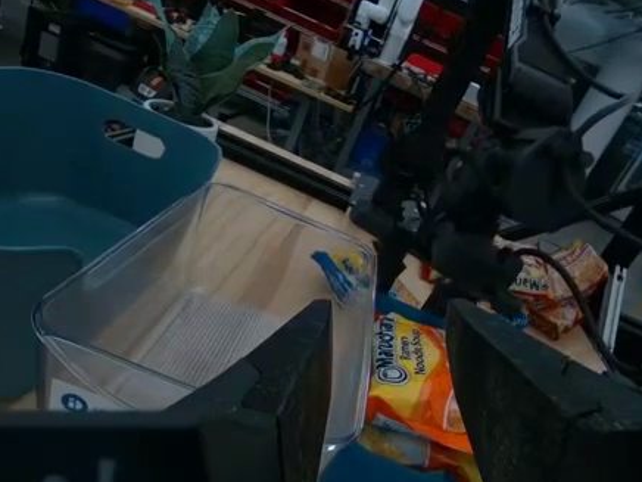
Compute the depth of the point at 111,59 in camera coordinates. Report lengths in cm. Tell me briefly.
The depth of the point at 111,59 is 288.0 cm.
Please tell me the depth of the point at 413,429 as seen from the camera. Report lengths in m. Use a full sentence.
The point at 413,429 appears at a camera distance of 0.298 m.
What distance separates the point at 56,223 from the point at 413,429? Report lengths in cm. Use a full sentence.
The direct distance between the point at 56,223 and the point at 413,429 works out to 35.7 cm.
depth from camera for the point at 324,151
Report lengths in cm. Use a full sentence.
The z-distance from the camera to the point at 324,151 is 347.2 cm.
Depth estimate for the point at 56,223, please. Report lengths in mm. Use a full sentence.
The distance between the lens and the point at 56,223 is 444 mm.
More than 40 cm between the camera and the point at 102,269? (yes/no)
no
